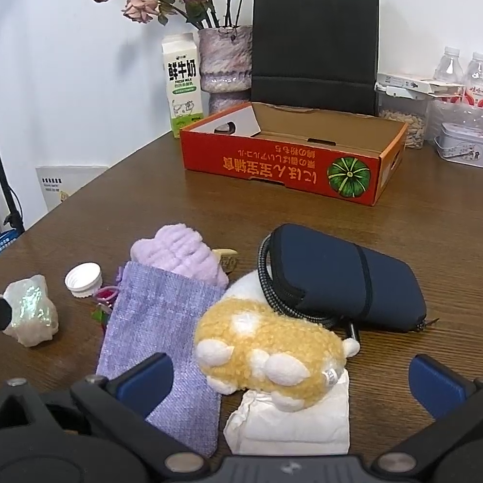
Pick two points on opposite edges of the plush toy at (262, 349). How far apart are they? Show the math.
True size ≈ 9.4 cm
Endpoints: (206, 311), (326, 393)
Apparent size = √((326 − 206)² + (393 − 311)²) = 145 px
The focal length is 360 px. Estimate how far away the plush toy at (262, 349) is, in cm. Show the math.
Depth = focal length × true size / apparent size = 360 × 9.4 / 145 = 23.3 cm
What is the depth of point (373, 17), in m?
0.521
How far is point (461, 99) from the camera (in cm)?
62.6
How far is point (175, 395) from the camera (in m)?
0.241
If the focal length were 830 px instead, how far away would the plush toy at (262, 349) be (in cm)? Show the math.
Depth = focal length × true size / apparent size = 830 × 9.4 / 145 = 53.8 cm
